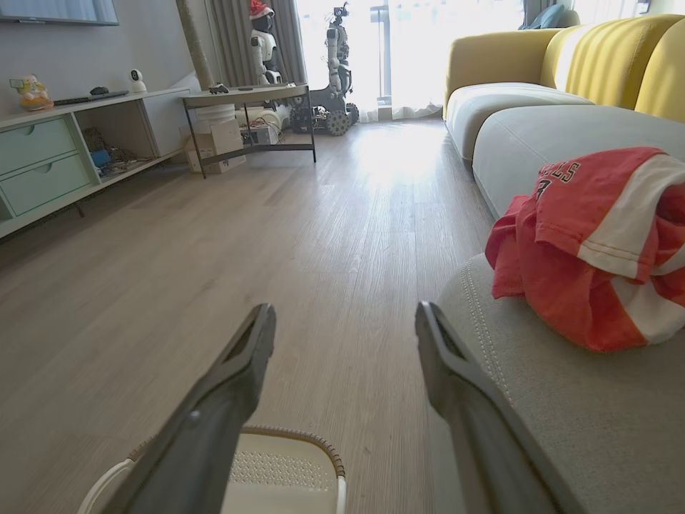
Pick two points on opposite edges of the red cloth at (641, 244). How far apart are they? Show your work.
Real size ≈ 15.0 cm
Edge pixels: (588, 347), (684, 163)
Size in pixels = √((684 − 588)² + (347 − 163)²) = 208 px
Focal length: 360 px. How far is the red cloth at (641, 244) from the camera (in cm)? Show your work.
Depth = focal length × real size ÷ size in pixels = 360 × 15.0 ÷ 208 = 26.0 cm
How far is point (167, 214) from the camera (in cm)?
182.0
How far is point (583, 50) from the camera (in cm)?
185.3
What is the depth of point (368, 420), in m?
0.669
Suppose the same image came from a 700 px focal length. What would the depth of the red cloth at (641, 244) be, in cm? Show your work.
Depth = focal length × real size ÷ size in pixels = 700 × 15.0 ÷ 208 = 50.5 cm
